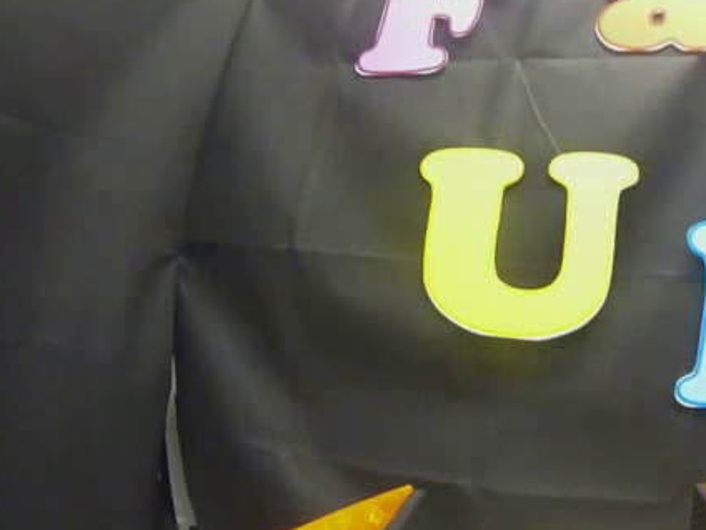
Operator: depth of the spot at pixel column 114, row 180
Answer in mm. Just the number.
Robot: 853
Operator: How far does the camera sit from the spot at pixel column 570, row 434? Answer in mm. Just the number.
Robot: 644
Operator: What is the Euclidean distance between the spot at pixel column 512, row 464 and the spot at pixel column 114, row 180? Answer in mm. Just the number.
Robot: 794
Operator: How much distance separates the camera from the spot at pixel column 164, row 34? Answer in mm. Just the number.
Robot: 893
